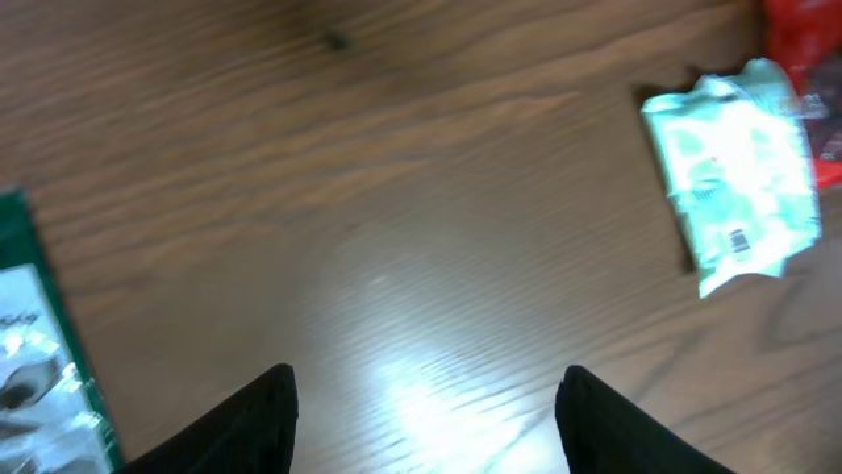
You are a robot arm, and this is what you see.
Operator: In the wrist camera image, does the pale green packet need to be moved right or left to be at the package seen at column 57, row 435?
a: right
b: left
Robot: b
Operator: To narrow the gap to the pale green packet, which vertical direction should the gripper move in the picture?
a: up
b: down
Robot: a
